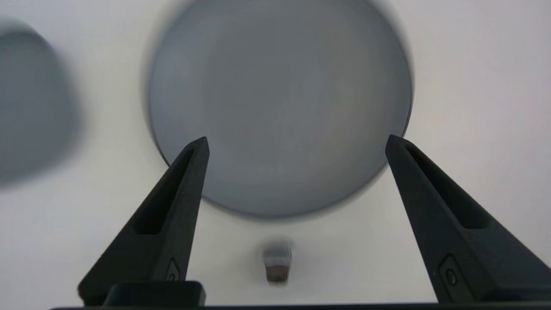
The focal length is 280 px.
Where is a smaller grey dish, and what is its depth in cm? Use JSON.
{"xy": [30, 103], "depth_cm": 26.7}
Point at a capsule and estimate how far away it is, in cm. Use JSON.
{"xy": [277, 262], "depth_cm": 23.4}
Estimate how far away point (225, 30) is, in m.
0.256
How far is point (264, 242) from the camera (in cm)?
24.7
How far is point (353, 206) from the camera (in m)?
0.247
